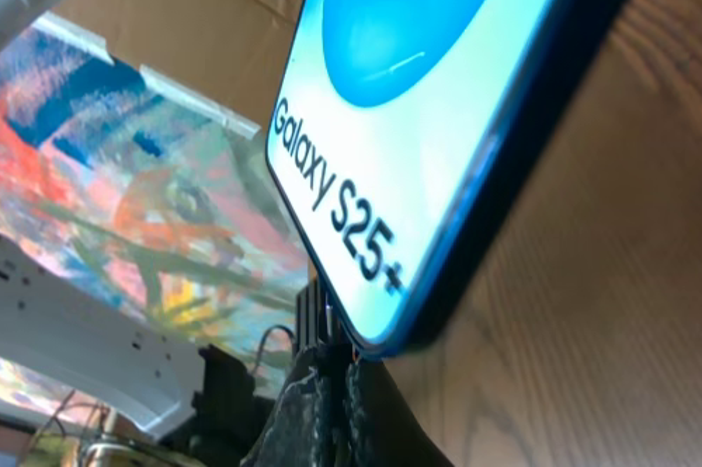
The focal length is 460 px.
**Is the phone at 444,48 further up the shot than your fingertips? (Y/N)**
Y

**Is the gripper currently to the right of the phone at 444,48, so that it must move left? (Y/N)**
N

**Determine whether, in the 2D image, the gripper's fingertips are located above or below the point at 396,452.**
above

